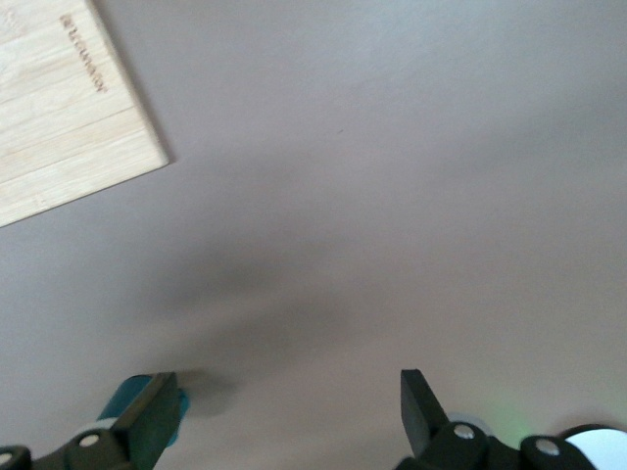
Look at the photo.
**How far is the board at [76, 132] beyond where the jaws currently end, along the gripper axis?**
23.4 cm in the pointing direction.

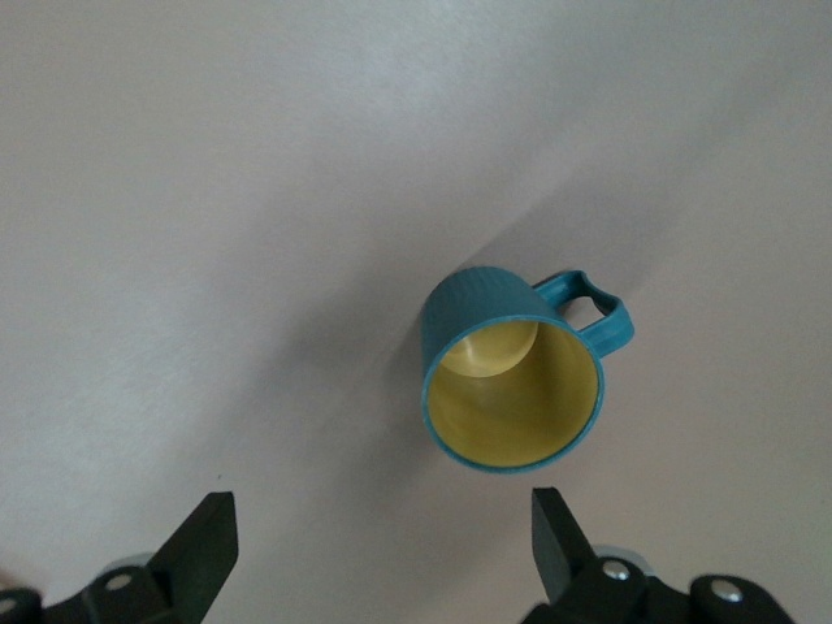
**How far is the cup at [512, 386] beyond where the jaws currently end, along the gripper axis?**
14.6 cm in the pointing direction.

